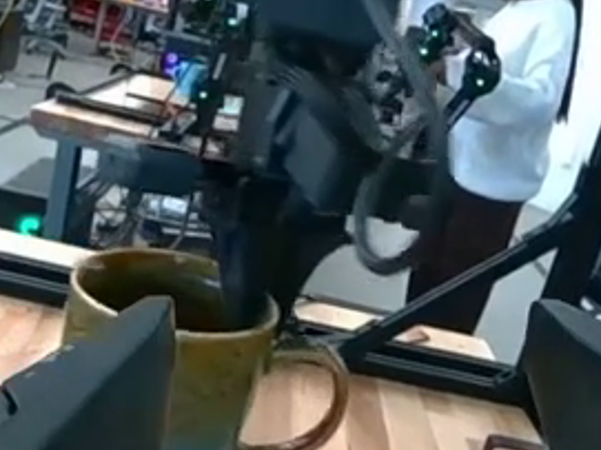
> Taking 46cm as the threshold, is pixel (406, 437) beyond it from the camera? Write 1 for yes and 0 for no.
1
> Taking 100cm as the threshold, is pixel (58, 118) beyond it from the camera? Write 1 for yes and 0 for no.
1
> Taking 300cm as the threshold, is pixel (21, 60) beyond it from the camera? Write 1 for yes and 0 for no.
1
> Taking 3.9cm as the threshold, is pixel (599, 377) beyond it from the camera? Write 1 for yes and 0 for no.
1
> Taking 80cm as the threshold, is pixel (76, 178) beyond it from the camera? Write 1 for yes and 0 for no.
1
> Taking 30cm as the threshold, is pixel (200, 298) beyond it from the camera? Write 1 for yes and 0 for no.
1
